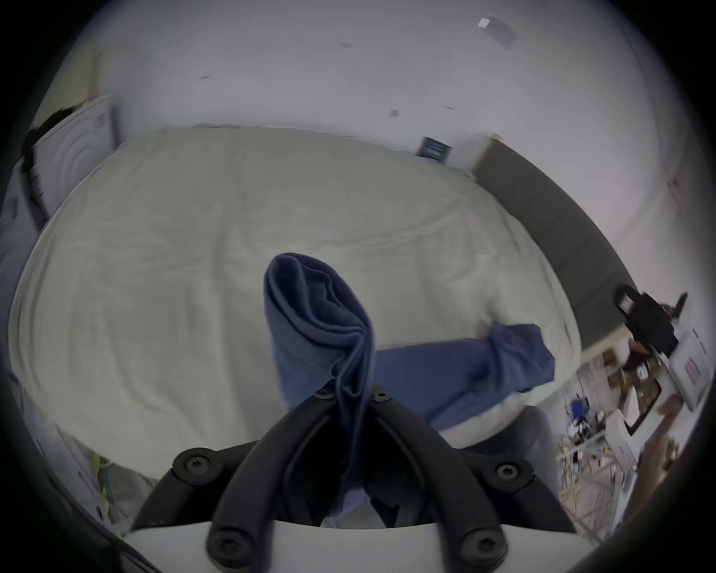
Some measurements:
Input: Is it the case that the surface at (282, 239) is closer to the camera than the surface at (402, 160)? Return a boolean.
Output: True
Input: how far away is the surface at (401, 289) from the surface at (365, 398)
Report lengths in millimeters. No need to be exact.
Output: They're about 294 mm apart.
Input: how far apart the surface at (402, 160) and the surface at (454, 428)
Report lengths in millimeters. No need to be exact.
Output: Around 948 mm.
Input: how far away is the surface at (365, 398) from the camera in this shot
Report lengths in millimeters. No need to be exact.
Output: Its depth is about 85 mm.
